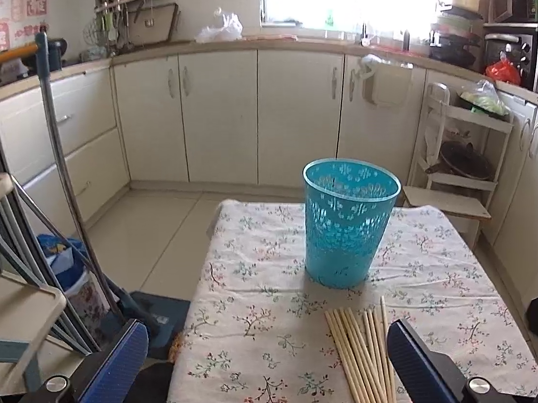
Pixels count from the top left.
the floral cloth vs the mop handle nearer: The floral cloth
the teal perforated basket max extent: 19.6cm
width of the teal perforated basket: 11.3cm
